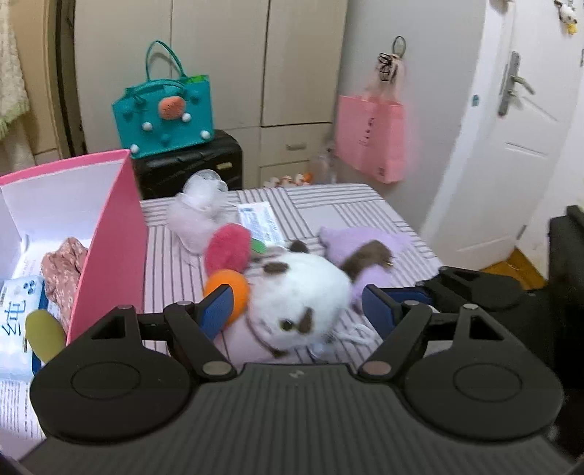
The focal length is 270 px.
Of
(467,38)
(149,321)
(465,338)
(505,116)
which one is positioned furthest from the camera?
(505,116)

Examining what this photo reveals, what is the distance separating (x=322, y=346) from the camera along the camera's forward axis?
21.2 centimetres

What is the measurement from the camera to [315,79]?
1036 millimetres

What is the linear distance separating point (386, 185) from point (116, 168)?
0.888m

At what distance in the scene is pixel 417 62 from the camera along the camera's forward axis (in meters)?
0.684

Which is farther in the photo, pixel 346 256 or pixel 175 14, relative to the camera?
pixel 175 14

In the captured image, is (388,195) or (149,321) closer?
(149,321)

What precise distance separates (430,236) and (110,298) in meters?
0.936

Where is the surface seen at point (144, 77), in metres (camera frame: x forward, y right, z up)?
(0.726, -0.511, 0.503)

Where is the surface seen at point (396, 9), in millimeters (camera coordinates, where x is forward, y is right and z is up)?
(680, 360, 757)

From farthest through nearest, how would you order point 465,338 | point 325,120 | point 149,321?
1. point 325,120
2. point 149,321
3. point 465,338

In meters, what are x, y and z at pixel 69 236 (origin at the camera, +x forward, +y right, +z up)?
(0.253, -0.280, -0.014)

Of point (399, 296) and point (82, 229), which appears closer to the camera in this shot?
point (399, 296)

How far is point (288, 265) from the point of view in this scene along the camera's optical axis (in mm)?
190

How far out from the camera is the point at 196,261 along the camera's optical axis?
276mm

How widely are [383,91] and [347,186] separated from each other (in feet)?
1.940

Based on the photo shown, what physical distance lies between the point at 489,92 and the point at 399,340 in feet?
2.693

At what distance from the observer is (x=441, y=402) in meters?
0.044

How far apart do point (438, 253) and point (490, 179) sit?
0.352 m

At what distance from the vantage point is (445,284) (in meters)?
0.189

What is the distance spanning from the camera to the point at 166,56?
2.351ft

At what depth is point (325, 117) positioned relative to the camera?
1.178 meters

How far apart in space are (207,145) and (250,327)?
73.2cm
